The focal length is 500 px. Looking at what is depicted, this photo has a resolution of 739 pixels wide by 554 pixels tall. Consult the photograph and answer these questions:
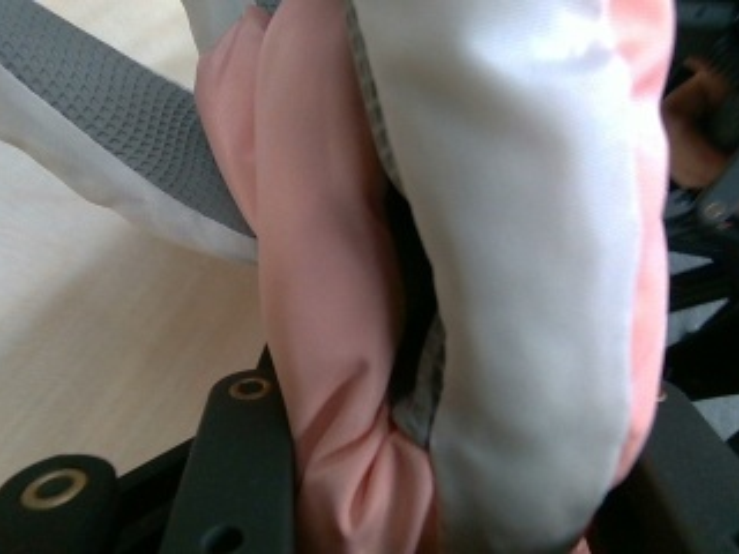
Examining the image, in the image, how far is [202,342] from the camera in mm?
161

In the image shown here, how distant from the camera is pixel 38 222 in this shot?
0.147m

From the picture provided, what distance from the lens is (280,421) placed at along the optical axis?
72 millimetres

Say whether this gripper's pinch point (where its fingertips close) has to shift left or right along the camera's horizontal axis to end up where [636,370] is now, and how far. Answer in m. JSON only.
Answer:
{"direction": "right", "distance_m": 0.021}

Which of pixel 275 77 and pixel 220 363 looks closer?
pixel 275 77

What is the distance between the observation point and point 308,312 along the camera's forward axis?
6.7cm

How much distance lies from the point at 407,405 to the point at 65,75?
0.272 feet

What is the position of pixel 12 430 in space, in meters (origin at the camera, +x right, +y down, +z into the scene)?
(-0.093, 0.040, 0.130)

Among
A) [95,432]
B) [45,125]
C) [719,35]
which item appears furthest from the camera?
[719,35]

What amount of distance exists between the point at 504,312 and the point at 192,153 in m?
0.068

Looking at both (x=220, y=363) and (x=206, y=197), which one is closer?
(x=206, y=197)

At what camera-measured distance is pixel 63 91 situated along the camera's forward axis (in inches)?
3.44

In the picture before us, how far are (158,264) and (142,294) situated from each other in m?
0.011

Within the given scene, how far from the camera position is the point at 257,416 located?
7.2 centimetres

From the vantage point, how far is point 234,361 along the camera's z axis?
16.4 centimetres

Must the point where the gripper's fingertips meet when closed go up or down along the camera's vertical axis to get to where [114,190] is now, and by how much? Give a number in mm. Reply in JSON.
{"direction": "up", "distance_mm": 23}

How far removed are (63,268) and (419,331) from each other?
12.5 cm

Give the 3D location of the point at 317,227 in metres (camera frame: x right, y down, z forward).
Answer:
(-0.007, -0.006, 0.064)

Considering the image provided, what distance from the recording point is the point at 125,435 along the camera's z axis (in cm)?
14.2

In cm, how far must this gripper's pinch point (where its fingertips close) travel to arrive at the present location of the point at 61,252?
10.8

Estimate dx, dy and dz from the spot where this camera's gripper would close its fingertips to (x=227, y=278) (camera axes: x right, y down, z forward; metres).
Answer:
(-0.059, -0.007, 0.058)

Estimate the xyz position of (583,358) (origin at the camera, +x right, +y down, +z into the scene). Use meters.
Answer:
(0.024, 0.009, 0.055)

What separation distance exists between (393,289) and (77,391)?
117mm

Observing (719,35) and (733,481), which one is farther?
(719,35)

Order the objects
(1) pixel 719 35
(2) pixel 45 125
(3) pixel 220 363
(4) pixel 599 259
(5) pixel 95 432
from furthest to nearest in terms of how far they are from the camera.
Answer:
(1) pixel 719 35
(3) pixel 220 363
(5) pixel 95 432
(2) pixel 45 125
(4) pixel 599 259

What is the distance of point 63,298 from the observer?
14.5cm
